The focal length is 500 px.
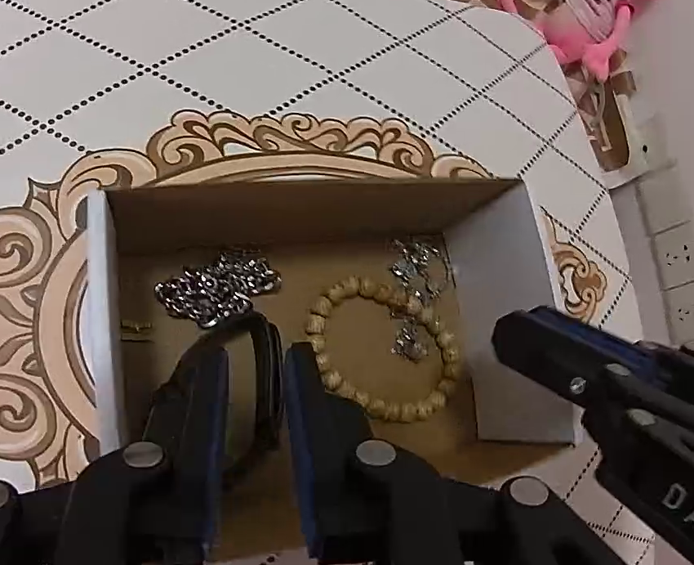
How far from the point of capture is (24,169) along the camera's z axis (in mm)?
191

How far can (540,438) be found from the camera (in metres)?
0.21

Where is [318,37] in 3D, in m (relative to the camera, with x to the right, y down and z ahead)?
(-0.013, -0.144, 0.270)

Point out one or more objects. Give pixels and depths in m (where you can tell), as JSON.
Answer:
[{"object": "wooden bead bracelet", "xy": [378, 350]}, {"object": "open cardboard box", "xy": [102, 301], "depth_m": 0.132}, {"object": "black band", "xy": [268, 358]}]

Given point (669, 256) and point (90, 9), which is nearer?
point (90, 9)

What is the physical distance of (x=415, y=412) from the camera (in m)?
0.23

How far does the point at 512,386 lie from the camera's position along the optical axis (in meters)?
0.23

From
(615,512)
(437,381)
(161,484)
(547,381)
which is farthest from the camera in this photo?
(615,512)

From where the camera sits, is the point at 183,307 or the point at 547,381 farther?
the point at 183,307

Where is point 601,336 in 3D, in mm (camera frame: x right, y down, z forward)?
(88, 20, 157)

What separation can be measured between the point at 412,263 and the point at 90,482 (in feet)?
0.68

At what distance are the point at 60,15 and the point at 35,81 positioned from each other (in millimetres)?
47

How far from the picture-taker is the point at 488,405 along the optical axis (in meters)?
0.24

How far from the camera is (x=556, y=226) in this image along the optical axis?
308mm

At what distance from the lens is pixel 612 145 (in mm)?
708

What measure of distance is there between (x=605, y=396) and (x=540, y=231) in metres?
0.10

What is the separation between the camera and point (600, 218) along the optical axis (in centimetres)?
33.0

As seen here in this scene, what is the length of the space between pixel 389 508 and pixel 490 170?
0.26m
